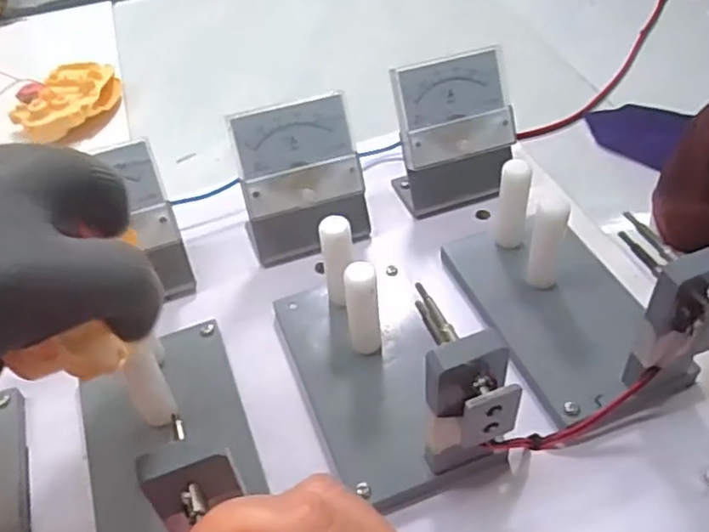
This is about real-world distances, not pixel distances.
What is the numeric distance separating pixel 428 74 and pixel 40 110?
363 millimetres

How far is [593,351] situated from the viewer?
31.0cm

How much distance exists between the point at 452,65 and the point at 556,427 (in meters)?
0.199

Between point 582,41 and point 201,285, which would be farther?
point 582,41

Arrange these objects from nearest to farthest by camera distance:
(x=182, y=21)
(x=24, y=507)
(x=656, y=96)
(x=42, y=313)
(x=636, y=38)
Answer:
(x=42, y=313) < (x=24, y=507) < (x=656, y=96) < (x=636, y=38) < (x=182, y=21)

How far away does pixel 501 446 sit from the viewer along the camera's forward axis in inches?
11.15

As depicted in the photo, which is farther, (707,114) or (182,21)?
(182,21)

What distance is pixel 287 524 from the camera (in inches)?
7.06

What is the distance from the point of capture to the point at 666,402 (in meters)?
0.303

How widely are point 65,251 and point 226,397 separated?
154 millimetres

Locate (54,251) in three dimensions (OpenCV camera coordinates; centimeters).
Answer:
(-8.0, -0.4, 18.1)

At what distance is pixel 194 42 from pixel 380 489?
57.5 centimetres

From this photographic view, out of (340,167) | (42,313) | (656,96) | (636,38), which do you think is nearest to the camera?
(42,313)

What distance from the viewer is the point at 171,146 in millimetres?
580

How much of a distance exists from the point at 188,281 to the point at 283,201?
6.8 centimetres

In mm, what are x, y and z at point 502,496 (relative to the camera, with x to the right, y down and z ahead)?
(61, 95, 280)

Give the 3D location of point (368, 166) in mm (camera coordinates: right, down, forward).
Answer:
(9, -63, 434)

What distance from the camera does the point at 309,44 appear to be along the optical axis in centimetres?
70.5

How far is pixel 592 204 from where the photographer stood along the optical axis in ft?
1.682

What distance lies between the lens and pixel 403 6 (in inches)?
28.77

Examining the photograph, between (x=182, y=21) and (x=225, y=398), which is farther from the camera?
(x=182, y=21)

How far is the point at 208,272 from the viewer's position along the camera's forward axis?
0.376m

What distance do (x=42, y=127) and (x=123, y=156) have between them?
28.0 centimetres
